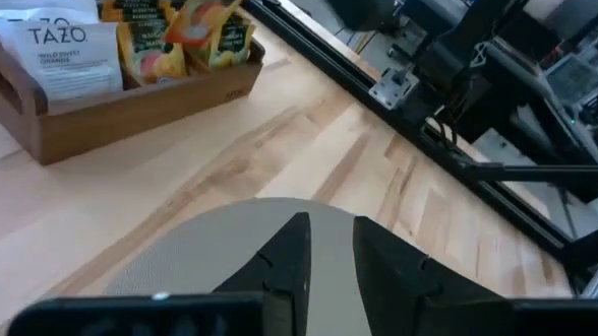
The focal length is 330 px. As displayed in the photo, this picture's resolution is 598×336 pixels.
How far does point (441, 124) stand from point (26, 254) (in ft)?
1.951

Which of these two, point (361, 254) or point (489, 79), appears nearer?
point (361, 254)

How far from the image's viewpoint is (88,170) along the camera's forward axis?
0.259 meters

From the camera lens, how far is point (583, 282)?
515 mm

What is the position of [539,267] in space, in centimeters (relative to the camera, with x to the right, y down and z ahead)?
(37.5, 15.5, 49.8)

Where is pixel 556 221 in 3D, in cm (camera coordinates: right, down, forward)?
(46.6, 9.8, 57.8)

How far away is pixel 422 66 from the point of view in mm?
507

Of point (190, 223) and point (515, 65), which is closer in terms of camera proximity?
point (190, 223)

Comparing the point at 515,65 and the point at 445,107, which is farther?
the point at 515,65

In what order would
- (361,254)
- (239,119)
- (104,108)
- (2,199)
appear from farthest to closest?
(239,119), (104,108), (2,199), (361,254)

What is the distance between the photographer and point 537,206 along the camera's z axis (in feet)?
2.005

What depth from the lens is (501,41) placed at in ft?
2.714

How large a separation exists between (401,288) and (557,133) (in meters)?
0.937

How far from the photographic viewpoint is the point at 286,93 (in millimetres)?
476

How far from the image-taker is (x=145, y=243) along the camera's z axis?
243 mm

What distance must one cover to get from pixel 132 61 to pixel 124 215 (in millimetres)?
137

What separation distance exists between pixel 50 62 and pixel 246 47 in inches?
7.62

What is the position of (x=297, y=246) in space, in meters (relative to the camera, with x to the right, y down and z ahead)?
(0.000, 0.019, 0.081)

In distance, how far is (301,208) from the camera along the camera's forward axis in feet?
1.124

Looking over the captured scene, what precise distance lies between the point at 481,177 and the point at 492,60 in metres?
0.375

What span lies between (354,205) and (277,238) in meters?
0.308

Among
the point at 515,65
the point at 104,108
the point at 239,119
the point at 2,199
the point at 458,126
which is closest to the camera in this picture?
the point at 2,199

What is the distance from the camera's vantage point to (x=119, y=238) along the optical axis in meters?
0.237
